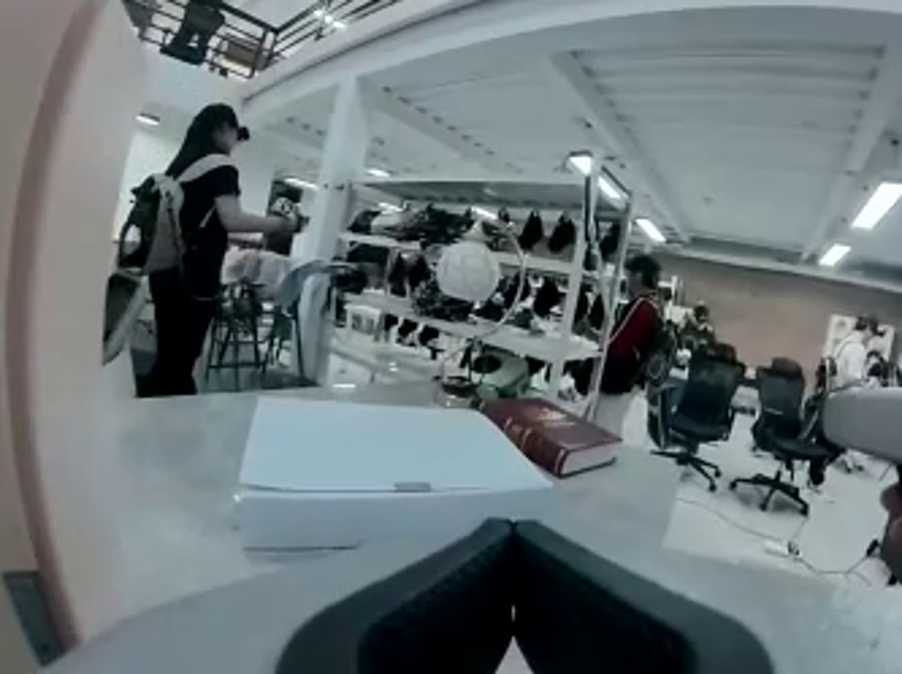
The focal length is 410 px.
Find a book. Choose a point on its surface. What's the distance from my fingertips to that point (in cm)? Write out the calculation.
Where the fingertips would meet: pixel (536, 504), depth ≈ 11.0 cm
Book: pixel (562, 431), depth ≈ 67.2 cm
Ahead = object depth - fingertip depth = 67.2 - 11.0 = 56.2 cm
Right of the fingertips ≈ 8.2 cm
Down from the fingertips ≈ 14.1 cm
Total distance = √(ahead² + right² + down²) = √(56.2² + 8.2² + 14.1²) = 58.5 cm
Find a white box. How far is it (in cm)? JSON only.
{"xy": [388, 461], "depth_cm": 41.8}
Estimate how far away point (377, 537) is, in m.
0.358
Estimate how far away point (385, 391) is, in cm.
86.3
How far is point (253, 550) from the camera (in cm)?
30.3
